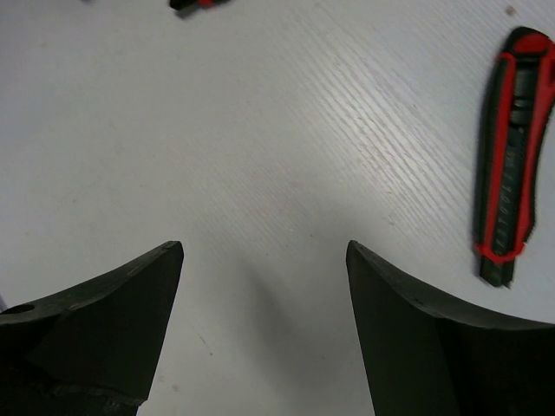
Q: L/R offset to the red-and-black cutter at 519,100 from the tips?
A: 15.2 cm right
Q: depth from camera for the red-and-black cutter at 519,100
A: approximately 20.4 cm
